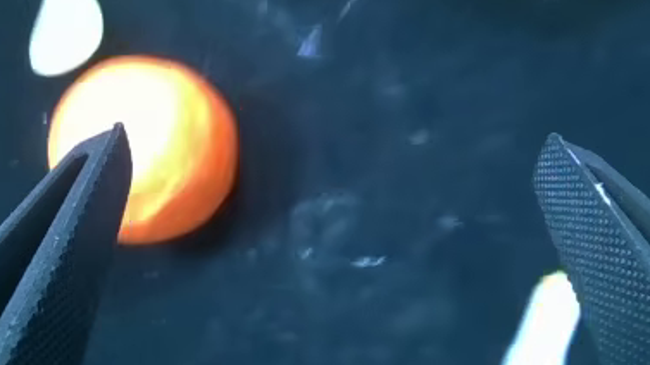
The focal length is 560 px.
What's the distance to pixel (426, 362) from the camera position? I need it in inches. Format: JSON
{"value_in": 8.5}
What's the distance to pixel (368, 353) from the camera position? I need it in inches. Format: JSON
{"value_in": 8.7}
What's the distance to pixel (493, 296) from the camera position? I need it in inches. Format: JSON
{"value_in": 8.6}
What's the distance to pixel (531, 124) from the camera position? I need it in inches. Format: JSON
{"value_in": 9.2}
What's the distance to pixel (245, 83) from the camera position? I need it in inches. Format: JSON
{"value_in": 10.3}
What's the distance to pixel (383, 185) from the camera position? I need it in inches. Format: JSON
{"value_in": 9.3}
